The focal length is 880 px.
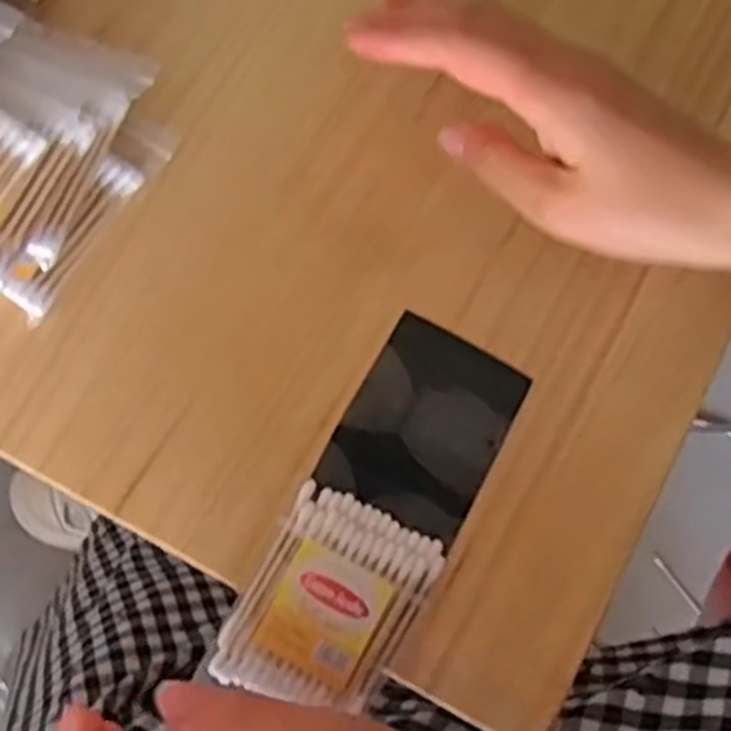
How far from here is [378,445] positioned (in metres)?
0.361

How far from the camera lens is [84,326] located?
1.175 ft

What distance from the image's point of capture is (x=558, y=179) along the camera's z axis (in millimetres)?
310

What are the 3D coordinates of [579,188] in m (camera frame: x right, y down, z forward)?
(0.074, -0.062, 0.306)

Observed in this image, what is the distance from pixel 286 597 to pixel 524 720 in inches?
4.16

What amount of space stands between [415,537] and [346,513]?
29 millimetres

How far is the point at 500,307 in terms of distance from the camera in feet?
1.214

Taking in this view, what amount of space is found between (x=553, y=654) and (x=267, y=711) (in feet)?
0.442

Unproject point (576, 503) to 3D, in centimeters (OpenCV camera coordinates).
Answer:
(8.5, 5.5, 36.8)

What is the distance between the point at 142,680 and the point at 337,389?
0.579 feet

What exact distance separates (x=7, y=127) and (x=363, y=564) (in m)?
0.208

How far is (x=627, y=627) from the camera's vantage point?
3.035ft

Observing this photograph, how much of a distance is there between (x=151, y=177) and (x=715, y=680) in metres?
0.308

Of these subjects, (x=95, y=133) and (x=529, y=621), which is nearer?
(x=95, y=133)

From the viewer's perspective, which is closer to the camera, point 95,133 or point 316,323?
point 95,133

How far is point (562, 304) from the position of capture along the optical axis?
14.57 inches

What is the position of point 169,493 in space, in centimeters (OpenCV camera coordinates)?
(-7.9, 5.1, 35.3)

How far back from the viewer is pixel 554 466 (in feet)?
1.205

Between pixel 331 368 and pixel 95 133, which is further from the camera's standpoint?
pixel 331 368

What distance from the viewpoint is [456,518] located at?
1.182ft

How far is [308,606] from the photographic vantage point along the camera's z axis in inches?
13.51
